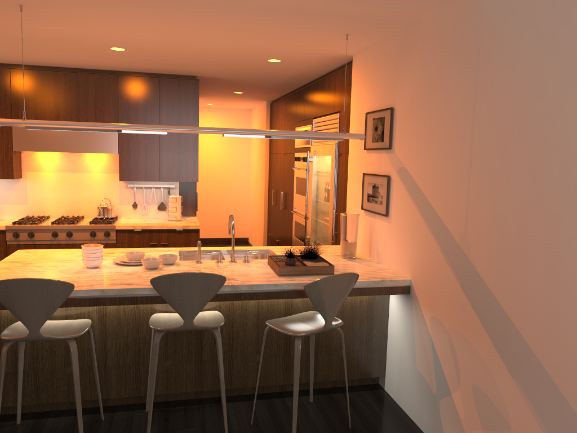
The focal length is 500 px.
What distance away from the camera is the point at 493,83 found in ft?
8.11

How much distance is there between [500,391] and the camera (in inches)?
95.1

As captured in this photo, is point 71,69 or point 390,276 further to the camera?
point 71,69

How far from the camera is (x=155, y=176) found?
18.8ft

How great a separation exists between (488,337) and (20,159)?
206 inches

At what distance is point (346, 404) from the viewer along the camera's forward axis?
347cm

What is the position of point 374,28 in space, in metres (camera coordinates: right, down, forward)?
(0.60, -1.29, 3.44)

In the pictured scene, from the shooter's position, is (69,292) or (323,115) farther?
(323,115)

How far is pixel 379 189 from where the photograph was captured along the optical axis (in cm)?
377

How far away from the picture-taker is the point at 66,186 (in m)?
5.81

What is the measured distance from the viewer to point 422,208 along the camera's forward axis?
3165mm

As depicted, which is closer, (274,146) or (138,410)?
(138,410)

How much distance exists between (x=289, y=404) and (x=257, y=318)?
64cm

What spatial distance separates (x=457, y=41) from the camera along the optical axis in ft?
9.11

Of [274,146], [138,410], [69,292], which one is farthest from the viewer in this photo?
[274,146]

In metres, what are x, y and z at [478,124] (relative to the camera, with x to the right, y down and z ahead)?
(0.98, -0.47, 2.59)

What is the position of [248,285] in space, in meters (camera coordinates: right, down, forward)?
(-0.24, 0.42, 3.06)

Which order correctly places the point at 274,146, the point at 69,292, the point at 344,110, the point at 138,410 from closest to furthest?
the point at 69,292
the point at 138,410
the point at 344,110
the point at 274,146

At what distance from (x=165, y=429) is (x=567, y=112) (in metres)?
2.78

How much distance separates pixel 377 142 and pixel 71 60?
3240 mm

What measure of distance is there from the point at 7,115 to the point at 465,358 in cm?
507

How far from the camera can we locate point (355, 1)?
2862mm

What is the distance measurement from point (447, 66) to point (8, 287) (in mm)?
2668
